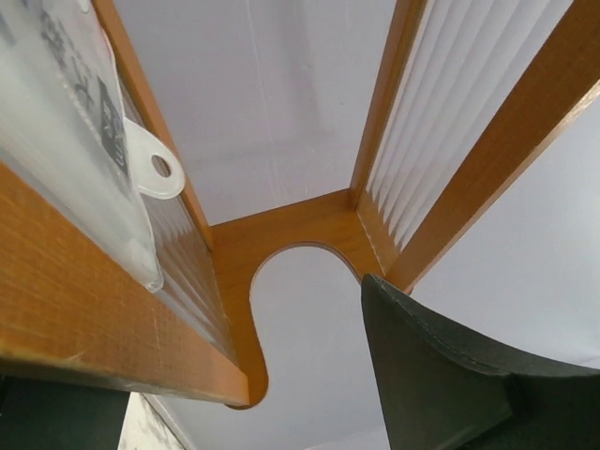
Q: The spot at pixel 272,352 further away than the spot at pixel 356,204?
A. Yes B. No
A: A
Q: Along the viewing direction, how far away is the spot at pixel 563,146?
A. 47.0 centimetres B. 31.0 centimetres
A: A
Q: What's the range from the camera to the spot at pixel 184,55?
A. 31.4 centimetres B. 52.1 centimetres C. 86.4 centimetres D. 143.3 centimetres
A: A
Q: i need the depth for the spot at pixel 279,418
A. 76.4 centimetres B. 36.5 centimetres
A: A
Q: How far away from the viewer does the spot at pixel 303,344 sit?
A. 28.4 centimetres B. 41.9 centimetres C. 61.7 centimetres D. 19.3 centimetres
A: C
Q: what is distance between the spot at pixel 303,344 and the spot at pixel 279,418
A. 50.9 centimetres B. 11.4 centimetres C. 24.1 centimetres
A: C
